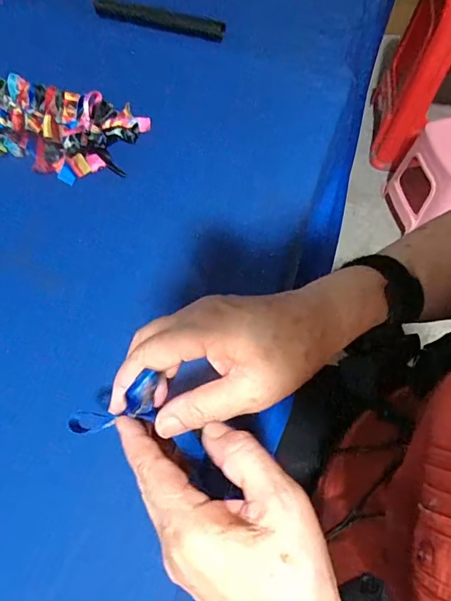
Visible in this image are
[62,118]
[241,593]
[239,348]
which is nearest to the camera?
[241,593]

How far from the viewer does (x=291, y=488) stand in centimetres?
23.2

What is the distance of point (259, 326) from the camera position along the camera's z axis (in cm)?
26.2

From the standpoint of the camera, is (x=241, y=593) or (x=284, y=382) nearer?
(x=241, y=593)

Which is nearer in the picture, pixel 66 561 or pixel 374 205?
pixel 66 561

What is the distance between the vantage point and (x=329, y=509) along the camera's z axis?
1.328 feet

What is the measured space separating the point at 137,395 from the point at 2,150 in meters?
0.442

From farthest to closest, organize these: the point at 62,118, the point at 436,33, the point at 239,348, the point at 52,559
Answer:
the point at 436,33 > the point at 62,118 > the point at 52,559 > the point at 239,348

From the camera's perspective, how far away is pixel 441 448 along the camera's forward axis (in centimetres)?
25.7

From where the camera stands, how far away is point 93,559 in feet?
1.510

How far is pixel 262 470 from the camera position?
0.236 meters

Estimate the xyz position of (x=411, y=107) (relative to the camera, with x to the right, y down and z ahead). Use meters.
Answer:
(0.720, -0.748, 1.691)

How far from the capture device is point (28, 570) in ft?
1.412

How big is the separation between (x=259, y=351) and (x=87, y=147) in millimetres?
383

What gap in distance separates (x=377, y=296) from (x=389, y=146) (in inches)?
71.36

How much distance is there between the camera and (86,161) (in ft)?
1.707

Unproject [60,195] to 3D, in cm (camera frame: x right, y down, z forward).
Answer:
(-20.5, -13.0, 52.7)

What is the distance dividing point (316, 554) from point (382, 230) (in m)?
1.328

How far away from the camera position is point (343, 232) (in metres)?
1.402

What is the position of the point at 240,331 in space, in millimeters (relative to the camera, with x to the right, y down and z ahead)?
(9, 18, 261)

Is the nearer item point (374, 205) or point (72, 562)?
point (72, 562)

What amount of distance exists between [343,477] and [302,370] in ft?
0.670

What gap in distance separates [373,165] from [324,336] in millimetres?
1378
